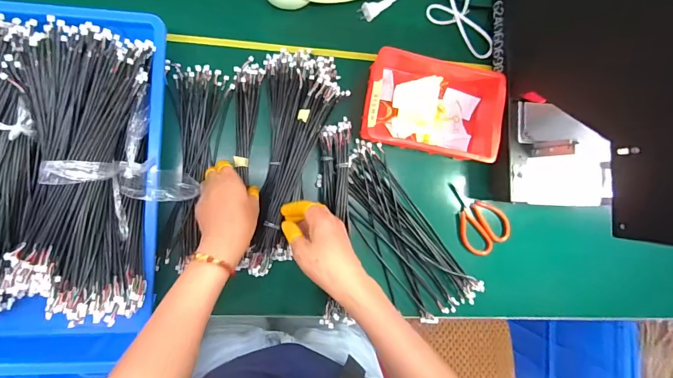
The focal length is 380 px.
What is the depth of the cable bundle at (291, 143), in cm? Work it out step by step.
Opposite edges: (287, 51), (263, 276)
Actual span: about 31.7 cm
Span in the image = sqrt((287 - 263)^2 + (276 - 51)^2) = 226 px
Distance from the camera = focal length * actual span / span in the image = 380 * 31.7 / 226 = 53.3 cm
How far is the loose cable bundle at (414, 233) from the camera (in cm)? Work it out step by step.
Opposite edges: (355, 140), (474, 301)
Actual span: about 29.9 cm
Span in the image = sqrt((474 - 355)^2 + (301 - 140)^2) = 200 px
Distance from the camera = focal length * actual span / span in the image = 380 * 29.9 / 200 = 56.8 cm
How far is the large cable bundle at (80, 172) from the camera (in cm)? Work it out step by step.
Opposite edges: (80, 24), (70, 325)
Actual span: about 34.5 cm
Span in the image = sqrt((80 - 70)^2 + (325 - 24)^2) = 301 px
Distance from the camera = focal length * actual span / span in the image = 380 * 34.5 / 301 = 43.6 cm
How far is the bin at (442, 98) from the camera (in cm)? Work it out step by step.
Opposite edges: (366, 91), (503, 119)
Actual span: about 20.7 cm
Span in the image = sqrt((503 - 366)^2 + (119 - 91)^2) = 140 px
Distance from the camera = focal length * actual span / span in the image = 380 * 20.7 / 140 = 56.2 cm
